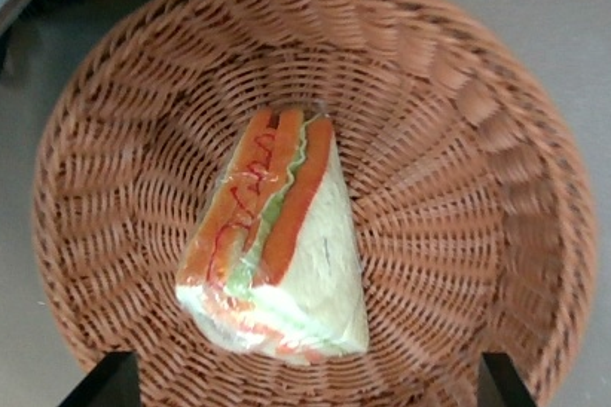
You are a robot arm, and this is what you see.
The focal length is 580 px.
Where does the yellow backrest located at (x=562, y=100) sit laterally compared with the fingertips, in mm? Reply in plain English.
I can't find the yellow backrest in this picture.
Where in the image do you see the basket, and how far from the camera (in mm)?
(x=472, y=170), 314 mm
